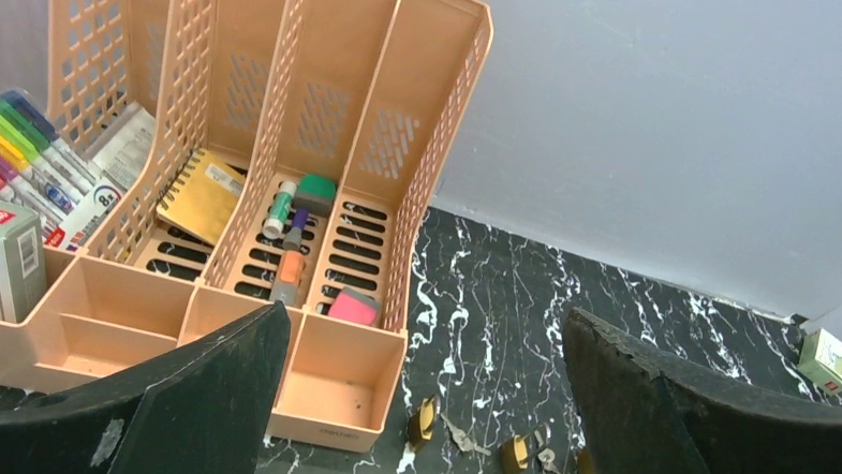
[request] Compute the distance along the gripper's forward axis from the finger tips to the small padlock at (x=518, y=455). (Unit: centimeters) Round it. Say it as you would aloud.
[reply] Five centimetres
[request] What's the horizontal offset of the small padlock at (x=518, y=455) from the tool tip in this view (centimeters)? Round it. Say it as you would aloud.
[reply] Eight centimetres to the right
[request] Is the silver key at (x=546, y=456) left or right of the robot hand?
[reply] Right
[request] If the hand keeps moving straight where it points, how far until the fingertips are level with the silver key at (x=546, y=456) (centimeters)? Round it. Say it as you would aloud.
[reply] Six centimetres
